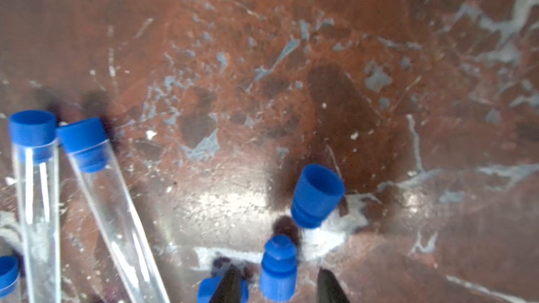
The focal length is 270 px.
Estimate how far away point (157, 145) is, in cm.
11.7
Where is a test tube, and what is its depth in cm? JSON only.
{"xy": [30, 123], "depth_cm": 11.5}
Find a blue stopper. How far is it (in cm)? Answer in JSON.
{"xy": [318, 192], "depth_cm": 9.0}
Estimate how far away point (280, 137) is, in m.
0.10
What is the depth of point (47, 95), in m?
0.12
